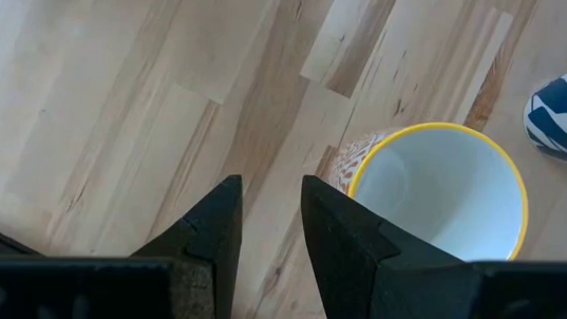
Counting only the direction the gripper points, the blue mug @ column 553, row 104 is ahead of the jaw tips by 12.7 cm.
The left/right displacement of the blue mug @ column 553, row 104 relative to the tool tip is 19.9 cm to the right.
